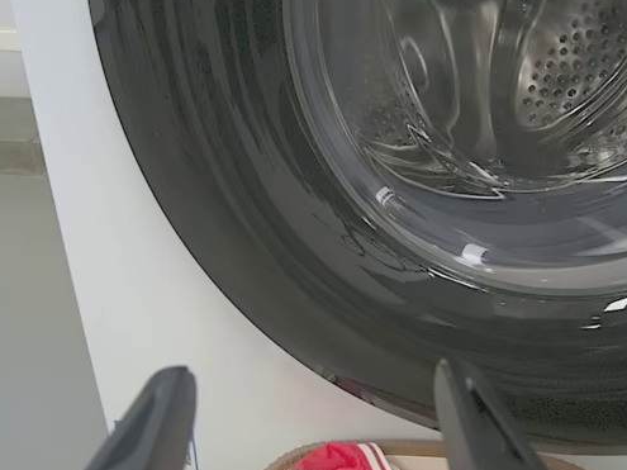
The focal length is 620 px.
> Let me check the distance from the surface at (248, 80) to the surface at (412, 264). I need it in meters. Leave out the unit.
0.145
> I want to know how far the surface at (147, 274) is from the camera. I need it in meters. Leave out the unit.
0.429
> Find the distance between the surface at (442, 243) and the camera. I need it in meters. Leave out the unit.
0.395
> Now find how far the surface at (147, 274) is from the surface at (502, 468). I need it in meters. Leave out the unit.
0.374
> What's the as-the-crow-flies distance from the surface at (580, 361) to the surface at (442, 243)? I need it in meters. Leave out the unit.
0.111
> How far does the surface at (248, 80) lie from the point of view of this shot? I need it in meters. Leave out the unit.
0.345
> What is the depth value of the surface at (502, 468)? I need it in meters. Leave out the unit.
0.081
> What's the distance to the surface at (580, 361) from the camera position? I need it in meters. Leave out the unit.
0.383
